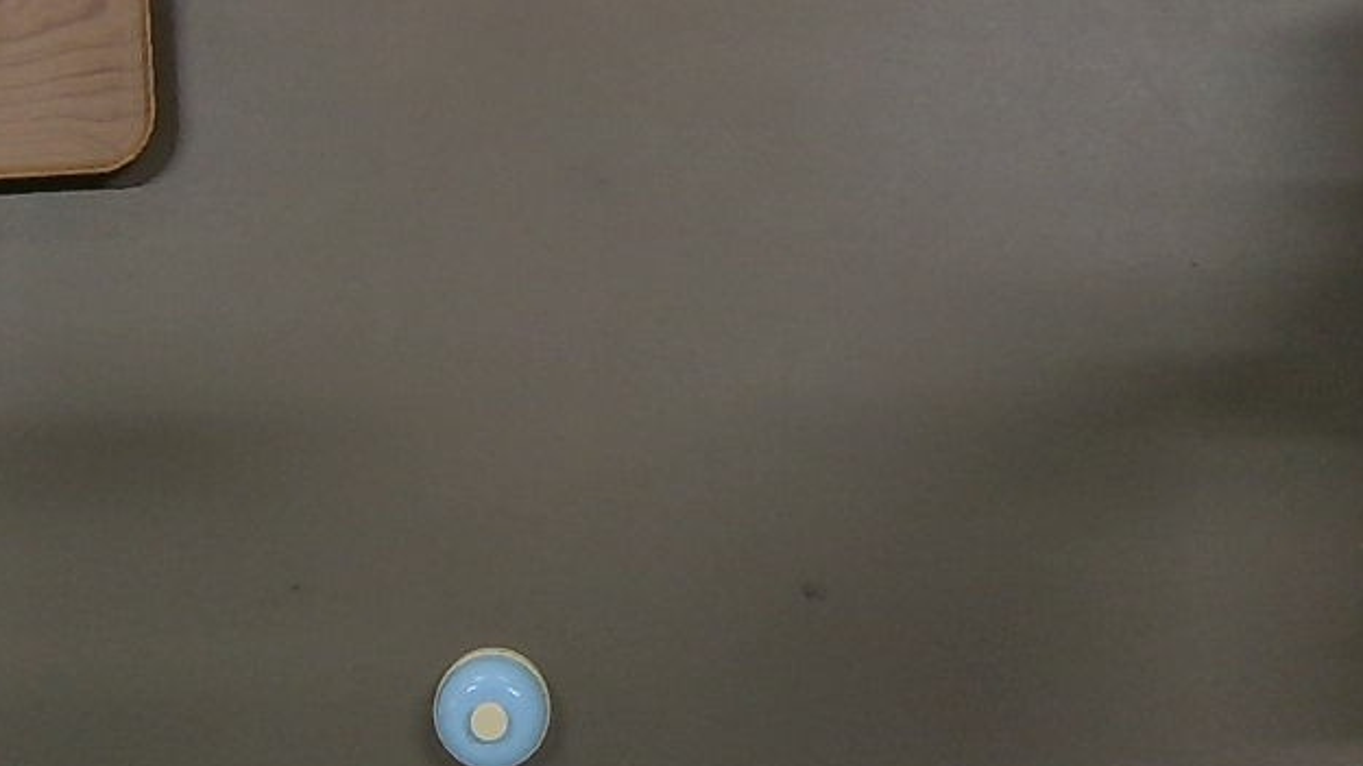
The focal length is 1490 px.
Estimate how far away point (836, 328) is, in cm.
84.8
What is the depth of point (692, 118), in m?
0.857
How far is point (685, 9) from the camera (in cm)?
87.0
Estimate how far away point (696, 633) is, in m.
0.837
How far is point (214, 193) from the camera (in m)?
0.854
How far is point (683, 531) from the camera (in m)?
0.842
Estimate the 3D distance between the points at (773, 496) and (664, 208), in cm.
17.4
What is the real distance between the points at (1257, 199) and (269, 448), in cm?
57.9
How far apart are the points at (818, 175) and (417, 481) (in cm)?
28.7
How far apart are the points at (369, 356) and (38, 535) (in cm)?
21.1
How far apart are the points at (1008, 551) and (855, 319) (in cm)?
15.5
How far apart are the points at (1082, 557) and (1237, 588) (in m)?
0.088
